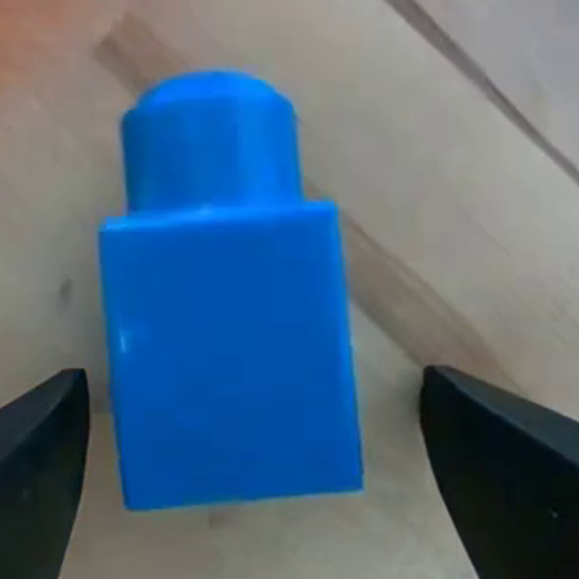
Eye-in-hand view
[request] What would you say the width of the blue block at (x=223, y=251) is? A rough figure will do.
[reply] Around 0.03 meters across.
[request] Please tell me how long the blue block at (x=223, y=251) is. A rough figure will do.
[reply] I make the blue block at (x=223, y=251) about 0.06 meters.
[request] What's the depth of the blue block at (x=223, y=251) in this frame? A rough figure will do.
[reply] Roughly 0.08 meters.
